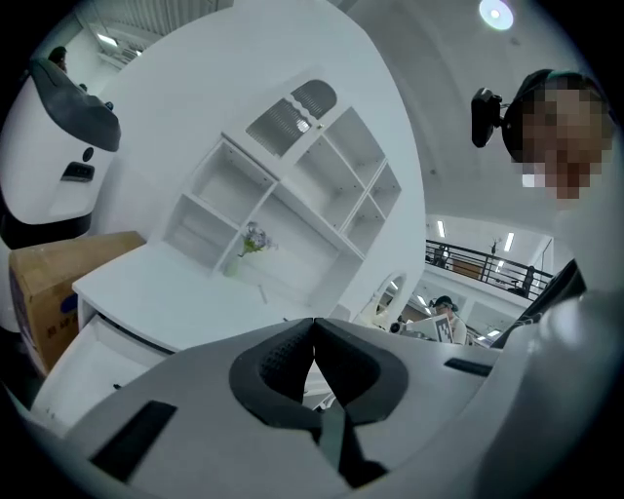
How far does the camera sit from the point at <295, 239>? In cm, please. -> 95.5 centimetres
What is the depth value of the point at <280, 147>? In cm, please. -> 54.0 centimetres
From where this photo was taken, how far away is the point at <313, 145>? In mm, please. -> 722 millimetres
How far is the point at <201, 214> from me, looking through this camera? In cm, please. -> 65.6 centimetres
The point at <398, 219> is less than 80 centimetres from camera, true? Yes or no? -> no
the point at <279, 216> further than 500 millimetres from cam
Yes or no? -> yes
